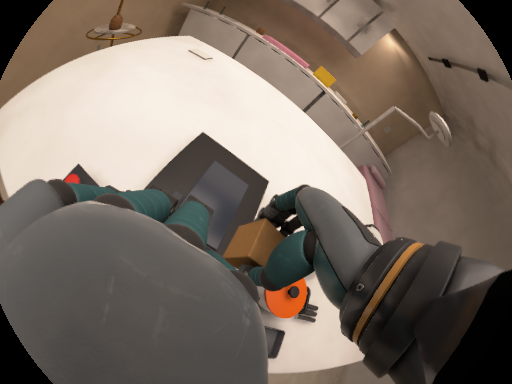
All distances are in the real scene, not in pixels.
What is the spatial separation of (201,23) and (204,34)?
0.193 m

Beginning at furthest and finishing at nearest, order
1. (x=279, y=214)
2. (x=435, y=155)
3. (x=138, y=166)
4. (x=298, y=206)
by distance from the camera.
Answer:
1. (x=435, y=155)
2. (x=138, y=166)
3. (x=279, y=214)
4. (x=298, y=206)

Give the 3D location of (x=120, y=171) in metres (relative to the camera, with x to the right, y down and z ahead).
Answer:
(-0.304, -0.046, 0.290)

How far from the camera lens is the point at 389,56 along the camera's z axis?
147.2cm

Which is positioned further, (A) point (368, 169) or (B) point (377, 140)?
(B) point (377, 140)

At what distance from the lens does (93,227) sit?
0.060 ft

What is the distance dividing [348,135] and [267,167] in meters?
2.028

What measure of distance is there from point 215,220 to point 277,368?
0.426 metres

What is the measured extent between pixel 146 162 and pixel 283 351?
589 millimetres

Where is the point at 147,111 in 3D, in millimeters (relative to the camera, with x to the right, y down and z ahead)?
(-326, -242, 392)

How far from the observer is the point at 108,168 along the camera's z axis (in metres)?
0.273

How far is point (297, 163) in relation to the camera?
2.285ft

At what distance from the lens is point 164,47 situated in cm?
59.4

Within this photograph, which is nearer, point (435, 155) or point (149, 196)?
point (149, 196)

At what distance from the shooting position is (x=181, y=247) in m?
0.031

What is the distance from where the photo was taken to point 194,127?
18.43 inches

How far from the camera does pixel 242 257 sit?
15.6 cm

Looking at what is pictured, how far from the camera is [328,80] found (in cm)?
178.2

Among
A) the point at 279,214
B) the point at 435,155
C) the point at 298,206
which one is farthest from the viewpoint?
the point at 435,155

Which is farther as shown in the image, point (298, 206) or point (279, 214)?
point (279, 214)

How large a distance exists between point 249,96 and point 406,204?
106.06 inches

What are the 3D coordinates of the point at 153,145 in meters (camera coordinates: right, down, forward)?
(-0.263, -0.119, 0.365)

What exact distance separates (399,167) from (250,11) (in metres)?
3.851
